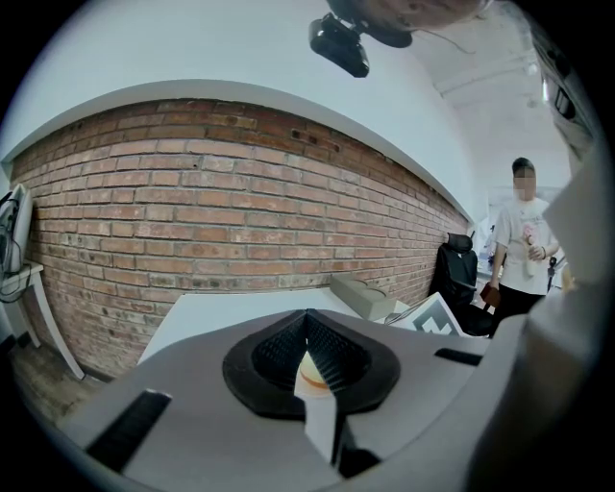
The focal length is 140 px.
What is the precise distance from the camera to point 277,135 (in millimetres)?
448

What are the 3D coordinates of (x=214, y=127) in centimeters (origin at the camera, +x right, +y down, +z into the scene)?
(-30.9, -39.3, 35.9)

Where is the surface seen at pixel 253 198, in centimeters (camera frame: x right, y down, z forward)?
(-17.8, -15.1, 45.4)

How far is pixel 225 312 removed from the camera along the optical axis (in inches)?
14.04

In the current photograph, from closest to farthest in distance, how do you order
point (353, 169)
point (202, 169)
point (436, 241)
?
point (202, 169)
point (353, 169)
point (436, 241)

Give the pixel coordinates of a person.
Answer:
(524, 255)

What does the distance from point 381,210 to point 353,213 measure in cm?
20.3

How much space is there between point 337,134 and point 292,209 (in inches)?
15.85

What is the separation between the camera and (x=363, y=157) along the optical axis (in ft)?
2.001

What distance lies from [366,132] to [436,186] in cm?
79.7

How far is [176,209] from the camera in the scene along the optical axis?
0.360 m

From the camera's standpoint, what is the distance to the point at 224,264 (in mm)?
446

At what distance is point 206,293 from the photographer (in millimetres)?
428

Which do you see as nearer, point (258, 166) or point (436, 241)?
point (258, 166)

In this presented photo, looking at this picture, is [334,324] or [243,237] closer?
[334,324]

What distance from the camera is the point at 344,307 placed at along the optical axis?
1.534 ft

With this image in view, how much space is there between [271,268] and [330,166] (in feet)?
1.529

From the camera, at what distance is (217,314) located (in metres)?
0.339
